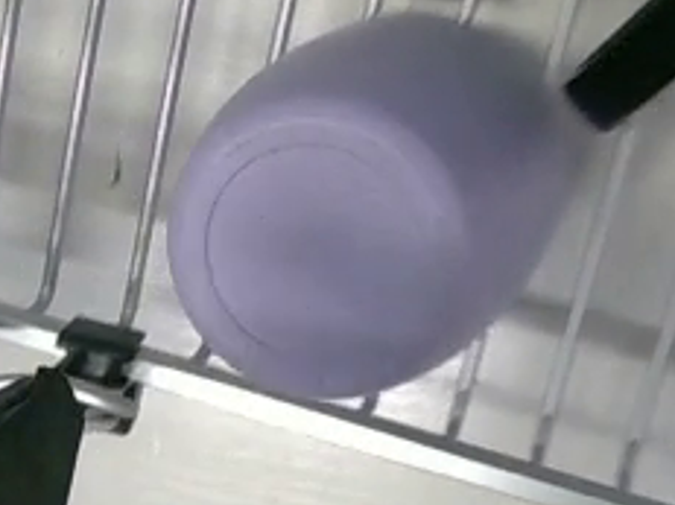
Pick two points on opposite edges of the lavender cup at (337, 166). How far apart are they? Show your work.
Actual size ≈ 5.9 cm
Edges: (250, 79), (492, 321)
Apparent size = √((492 - 250)² + (321 - 79)²) = 342 px
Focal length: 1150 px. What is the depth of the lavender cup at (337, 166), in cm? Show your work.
Distance from the camera = focal length · actual size / apparent size = 1150 · 5.9 / 342 = 19.8 cm
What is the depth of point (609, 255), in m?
0.339
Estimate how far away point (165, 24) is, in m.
0.341
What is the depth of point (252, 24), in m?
0.338
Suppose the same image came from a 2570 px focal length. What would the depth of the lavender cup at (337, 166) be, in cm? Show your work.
Distance from the camera = focal length · actual size / apparent size = 2570 · 5.9 / 342 = 44.3 cm
